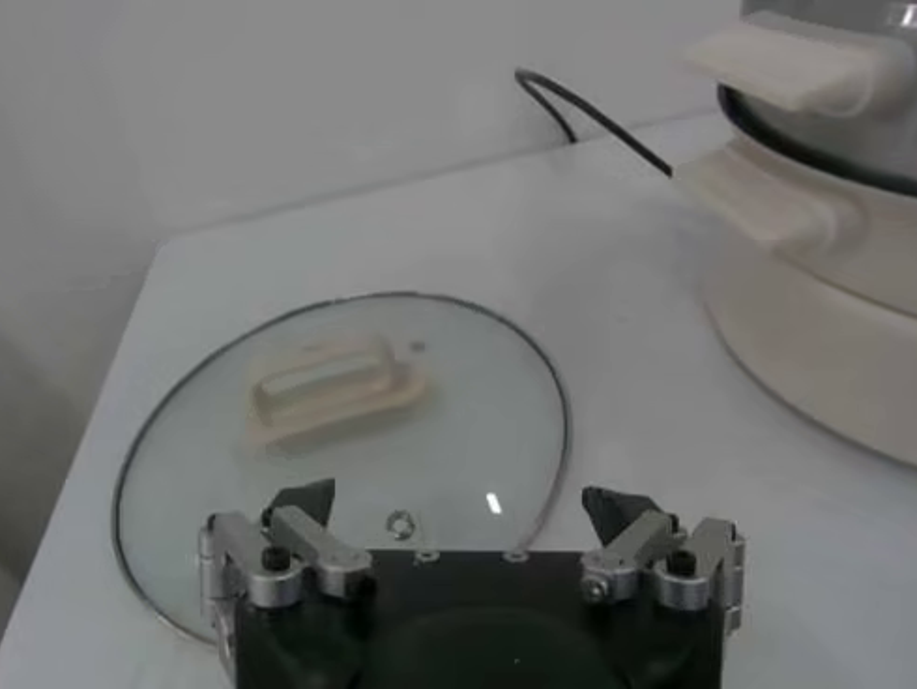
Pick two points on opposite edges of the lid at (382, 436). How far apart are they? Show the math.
Physical span: about 28.3 cm
Opposite edges: (112, 514), (560, 385)
Span in pixels = sqrt((560 - 112)^2 + (514 - 385)^2) = 466 px
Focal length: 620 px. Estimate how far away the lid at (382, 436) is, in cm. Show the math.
Distance from the camera = focal length * physical span / span in pixels = 620 * 28.3 / 466 = 37.7 cm
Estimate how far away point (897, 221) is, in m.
0.24
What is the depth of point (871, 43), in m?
0.22
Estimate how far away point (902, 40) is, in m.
0.22
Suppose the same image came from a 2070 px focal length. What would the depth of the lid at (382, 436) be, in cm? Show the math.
Distance from the camera = focal length * physical span / span in pixels = 2070 * 28.3 / 466 = 125.7 cm
